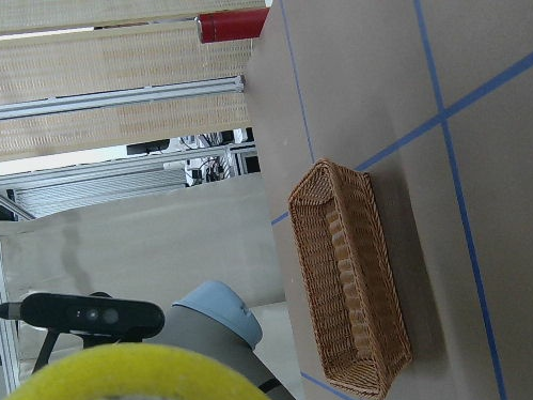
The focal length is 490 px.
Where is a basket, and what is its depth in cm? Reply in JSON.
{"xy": [319, 211], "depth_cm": 88.8}
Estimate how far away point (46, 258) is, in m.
1.811
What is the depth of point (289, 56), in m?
0.955
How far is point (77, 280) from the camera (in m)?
1.809
